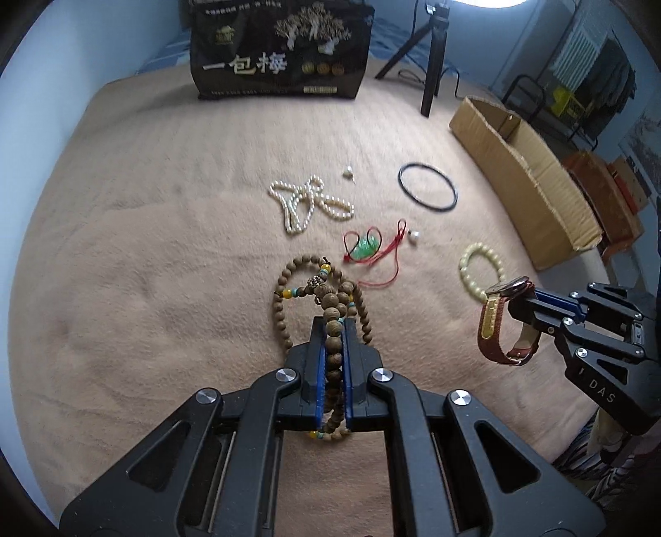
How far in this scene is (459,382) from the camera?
6.51 inches

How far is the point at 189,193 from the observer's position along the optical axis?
198 millimetres

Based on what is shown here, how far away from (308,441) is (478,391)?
5.47 inches

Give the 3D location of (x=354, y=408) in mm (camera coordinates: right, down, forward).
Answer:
(7, 45, 68)

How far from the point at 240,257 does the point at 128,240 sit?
0.109 m

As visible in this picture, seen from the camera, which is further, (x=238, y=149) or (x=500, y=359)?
(x=238, y=149)

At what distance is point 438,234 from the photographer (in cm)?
22.2

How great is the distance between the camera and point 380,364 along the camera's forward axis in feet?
0.289

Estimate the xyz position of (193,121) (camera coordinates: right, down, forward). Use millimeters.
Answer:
(-171, -172, 245)

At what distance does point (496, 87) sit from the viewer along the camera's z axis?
1431 mm

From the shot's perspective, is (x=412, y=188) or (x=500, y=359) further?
(x=412, y=188)

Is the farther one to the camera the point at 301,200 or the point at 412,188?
the point at 412,188

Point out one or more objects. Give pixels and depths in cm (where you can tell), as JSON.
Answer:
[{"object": "wooden bead necklace", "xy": [326, 289]}, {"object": "beige blanket", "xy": [143, 289], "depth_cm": 15.5}]

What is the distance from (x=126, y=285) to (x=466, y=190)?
35.3 cm

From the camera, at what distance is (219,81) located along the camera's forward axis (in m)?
0.250

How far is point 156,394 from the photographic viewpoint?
127 mm

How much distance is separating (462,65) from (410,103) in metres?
1.770

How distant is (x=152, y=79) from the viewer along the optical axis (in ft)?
0.944
